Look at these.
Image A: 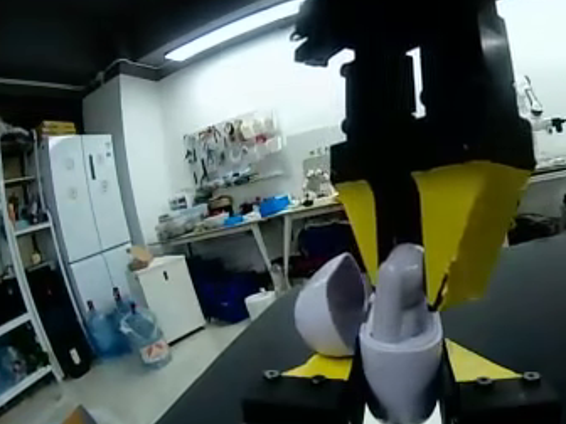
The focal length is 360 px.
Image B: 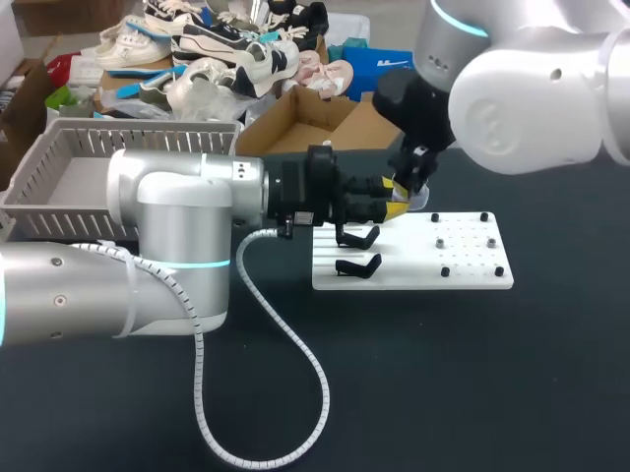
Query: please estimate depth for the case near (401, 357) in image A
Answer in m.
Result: 0.08 meters
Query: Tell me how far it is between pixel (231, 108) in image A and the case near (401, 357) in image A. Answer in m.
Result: 3.65 meters
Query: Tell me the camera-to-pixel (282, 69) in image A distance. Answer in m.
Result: 3.26 meters
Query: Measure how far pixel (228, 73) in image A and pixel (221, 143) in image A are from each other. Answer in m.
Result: 0.74 meters
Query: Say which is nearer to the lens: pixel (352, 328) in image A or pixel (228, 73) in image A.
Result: pixel (352, 328) in image A
